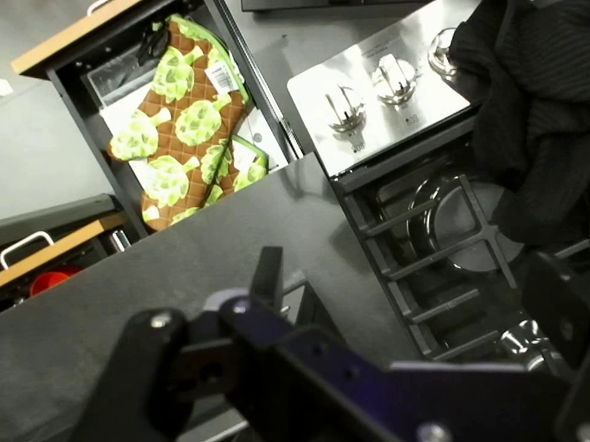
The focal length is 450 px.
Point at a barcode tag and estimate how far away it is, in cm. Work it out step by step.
Position in the image: (218, 72)
Edge pixels: (213, 64), (229, 91)
Span in the image = √((229 - 213)² + (91 - 64)²) = 31 px
Physical span ≈ 4.6 cm
Depth = focal length × physical span / span in the image = 450 × 4.6 / 31 = 66.8 cm
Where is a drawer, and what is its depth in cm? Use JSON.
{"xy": [95, 43], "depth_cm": 67.1}
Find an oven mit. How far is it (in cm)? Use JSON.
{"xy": [177, 132], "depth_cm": 70.3}
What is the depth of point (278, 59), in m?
1.427
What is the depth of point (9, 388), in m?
0.679
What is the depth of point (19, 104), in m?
1.419
